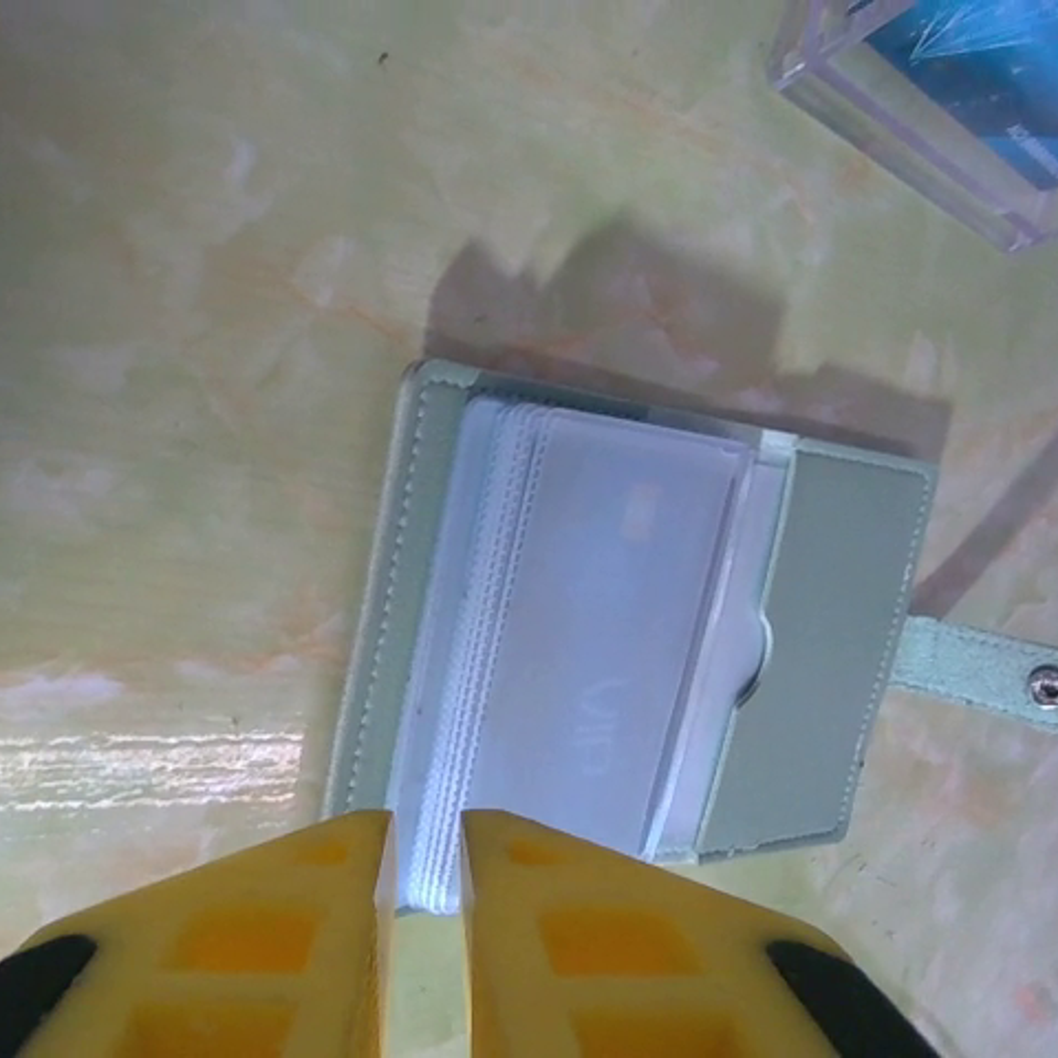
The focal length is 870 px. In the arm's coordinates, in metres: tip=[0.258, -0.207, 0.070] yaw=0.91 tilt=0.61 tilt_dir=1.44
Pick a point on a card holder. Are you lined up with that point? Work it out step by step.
Card holder: pixel (836, 662)
Going straight down, the gripper lands at: (248, 642)
Error right in the image ≈ 0.149 m
Error up in the image ≈ -0.029 m
Image right, in the arm's axes = (cos(yaw), sin(yaw)) = (cos(0.91), sin(0.91)) = (0.614, 0.790)
Image up, in the arm's axes = (-sin(yaw), cos(yaw)) = (-0.790, 0.614)
Move = error right × image right + error up × image up = 0.149 × (0.614, 0.790) + (-0.029) × (-0.790, 0.614) = (0.114, 0.100) m
New position = tip + move = (0.258, -0.207) + (0.114, 0.100) = (0.372, -0.107) m
Length of the move = √(0.114² + 0.100²) = 0.152 m
Lined up (within 0.02 m)? 0.152 ≥ 0.02, so no
